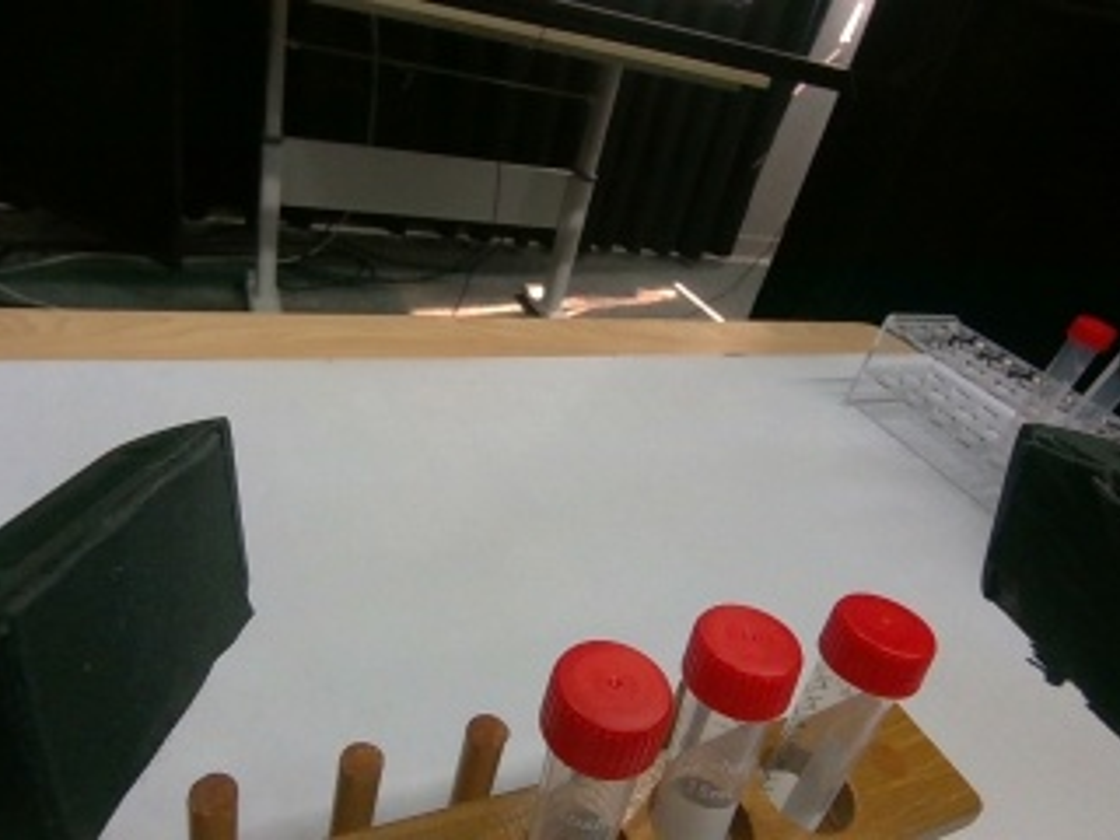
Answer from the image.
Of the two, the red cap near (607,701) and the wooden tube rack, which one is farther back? wooden tube rack
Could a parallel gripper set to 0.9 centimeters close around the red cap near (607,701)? no
